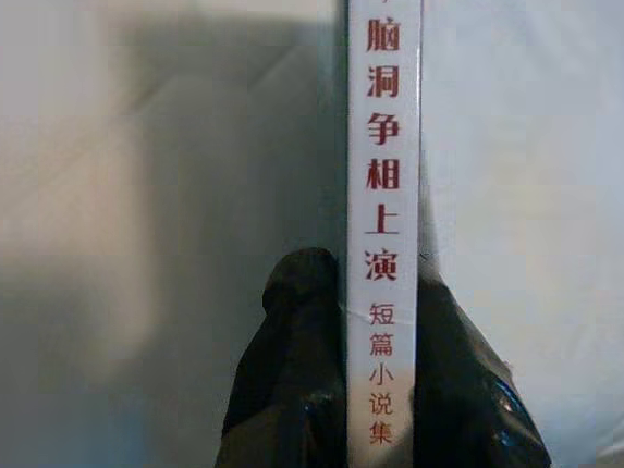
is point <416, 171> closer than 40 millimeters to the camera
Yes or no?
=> no
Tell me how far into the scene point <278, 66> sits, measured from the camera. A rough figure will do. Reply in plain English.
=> 186 millimeters, roughly.
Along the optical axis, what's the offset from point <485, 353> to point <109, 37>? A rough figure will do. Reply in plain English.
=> Something like 85 millimeters.
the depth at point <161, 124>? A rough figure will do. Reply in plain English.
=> Roughly 150 millimeters from the viewpoint.
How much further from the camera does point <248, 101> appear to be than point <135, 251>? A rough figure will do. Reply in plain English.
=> Approximately 40 millimeters.
